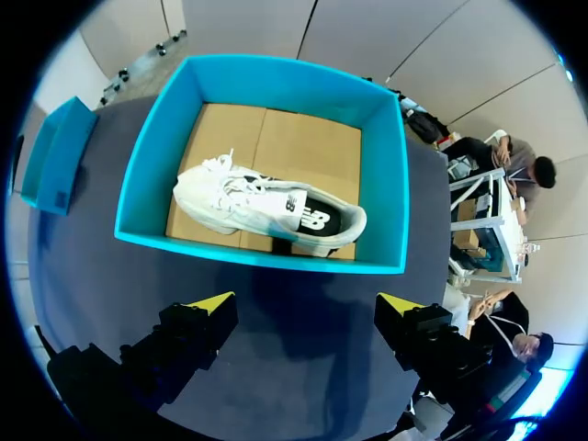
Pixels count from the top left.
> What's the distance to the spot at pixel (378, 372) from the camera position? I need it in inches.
13.9 in
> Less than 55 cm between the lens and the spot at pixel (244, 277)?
Yes
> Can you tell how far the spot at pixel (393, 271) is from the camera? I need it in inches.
8.8 in
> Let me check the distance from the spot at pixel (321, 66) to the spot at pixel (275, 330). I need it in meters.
0.458 m
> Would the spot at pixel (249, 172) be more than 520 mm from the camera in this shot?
No
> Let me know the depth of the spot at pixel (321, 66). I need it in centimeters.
22.9 cm
